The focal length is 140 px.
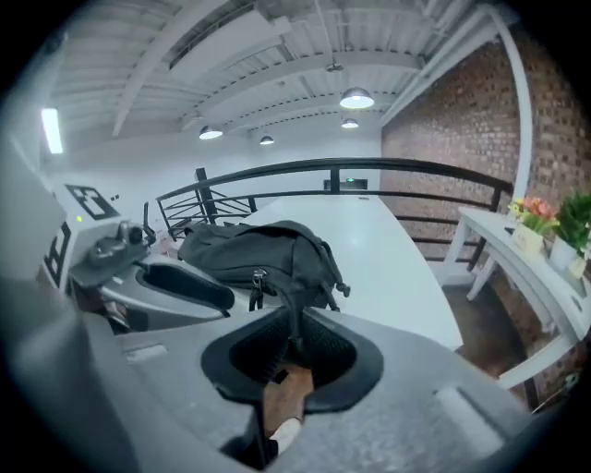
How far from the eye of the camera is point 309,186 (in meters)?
6.197

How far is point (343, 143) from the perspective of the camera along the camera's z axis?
493.2 centimetres

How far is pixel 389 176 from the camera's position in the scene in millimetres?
4019

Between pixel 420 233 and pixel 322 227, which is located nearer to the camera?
pixel 322 227

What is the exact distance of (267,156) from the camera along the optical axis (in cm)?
592.3

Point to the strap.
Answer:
[296,294]

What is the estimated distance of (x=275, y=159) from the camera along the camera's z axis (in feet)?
19.393

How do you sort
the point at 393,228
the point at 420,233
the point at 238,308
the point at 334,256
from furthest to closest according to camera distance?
the point at 420,233 → the point at 393,228 → the point at 334,256 → the point at 238,308

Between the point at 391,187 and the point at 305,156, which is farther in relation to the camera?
the point at 305,156

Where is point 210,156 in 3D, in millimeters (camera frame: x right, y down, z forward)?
(-2963, -2775, 3901)

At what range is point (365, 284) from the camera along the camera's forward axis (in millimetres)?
226

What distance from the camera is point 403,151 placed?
8.876ft

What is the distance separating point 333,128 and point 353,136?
839 mm

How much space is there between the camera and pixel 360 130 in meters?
4.500

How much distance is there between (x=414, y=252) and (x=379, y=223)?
0.566 feet

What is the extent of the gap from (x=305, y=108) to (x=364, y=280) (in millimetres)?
5133

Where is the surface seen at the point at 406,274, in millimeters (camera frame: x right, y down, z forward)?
(210, 71, 223)

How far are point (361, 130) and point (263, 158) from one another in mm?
4467
